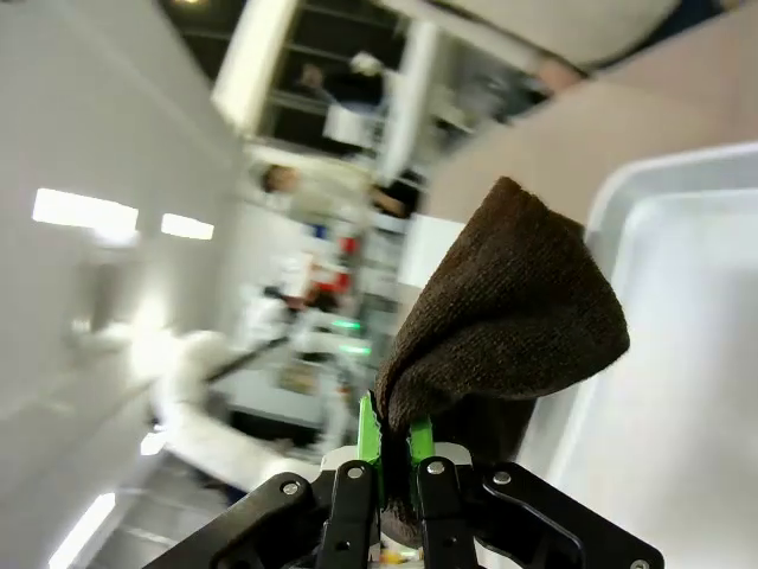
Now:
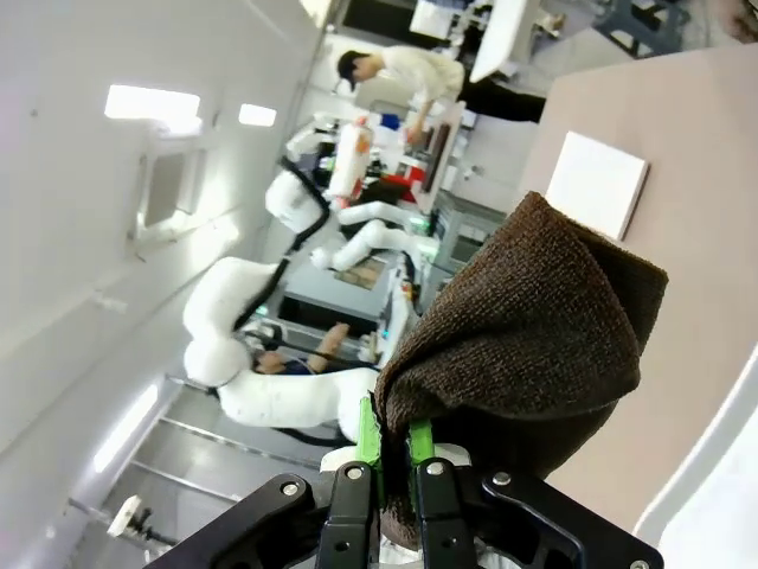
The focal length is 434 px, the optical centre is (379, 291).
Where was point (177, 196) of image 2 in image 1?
[114, 306]
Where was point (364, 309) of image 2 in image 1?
[304, 417]
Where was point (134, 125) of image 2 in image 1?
[73, 234]
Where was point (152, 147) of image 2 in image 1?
[91, 256]
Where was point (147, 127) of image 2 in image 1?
[84, 235]
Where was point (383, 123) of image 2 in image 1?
[313, 232]
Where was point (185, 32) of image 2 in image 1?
[121, 145]
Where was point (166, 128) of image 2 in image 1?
[101, 237]
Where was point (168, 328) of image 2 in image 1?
[113, 439]
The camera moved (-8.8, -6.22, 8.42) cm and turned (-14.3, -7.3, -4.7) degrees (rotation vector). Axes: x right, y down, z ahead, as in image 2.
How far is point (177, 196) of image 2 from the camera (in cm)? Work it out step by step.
Same point in image 1: (114, 306)
Lens distortion: too large to triangulate
Depth ≈ 283.1 cm
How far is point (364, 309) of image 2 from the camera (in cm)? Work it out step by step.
Same point in image 1: (304, 417)
Lens distortion: small
With the camera's turn undone = (304, 417) rotated by (14.3, 7.3, 4.7) degrees = (357, 300)
Shift in y = 300 - 309 = -9 px, too small to triangulate
Depth ≈ 540.4 cm
